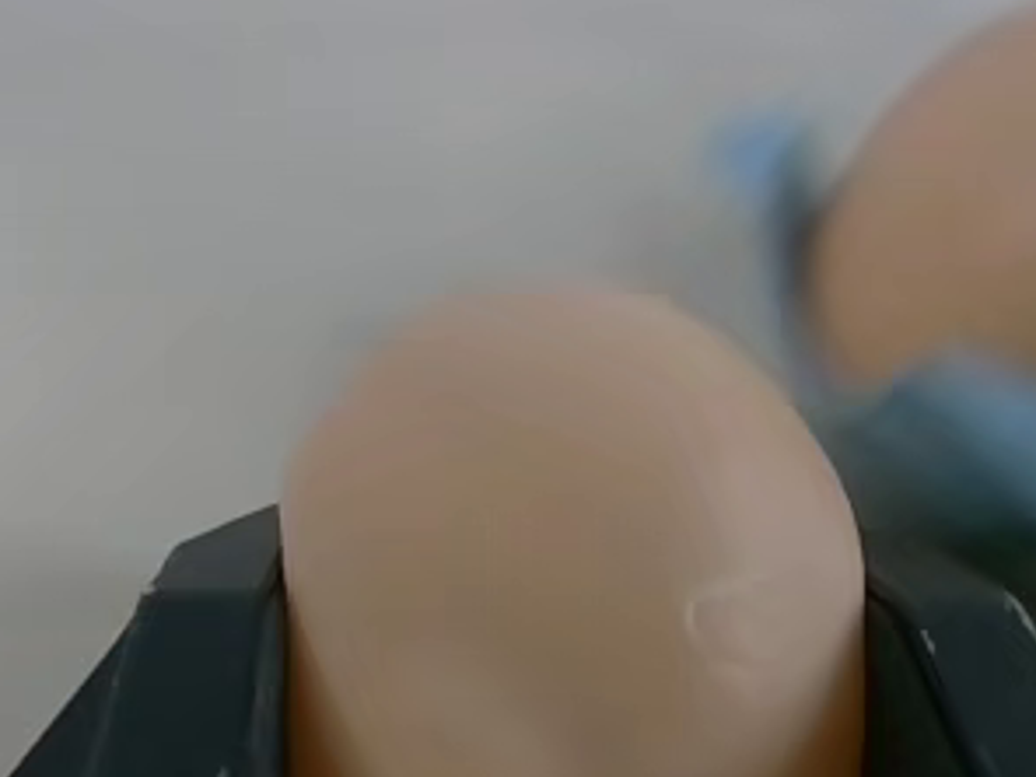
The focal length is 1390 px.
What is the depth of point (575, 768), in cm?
7.1
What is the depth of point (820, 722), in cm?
7.5
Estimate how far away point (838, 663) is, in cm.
7.6
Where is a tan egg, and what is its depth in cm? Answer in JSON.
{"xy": [572, 565], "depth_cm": 7.5}
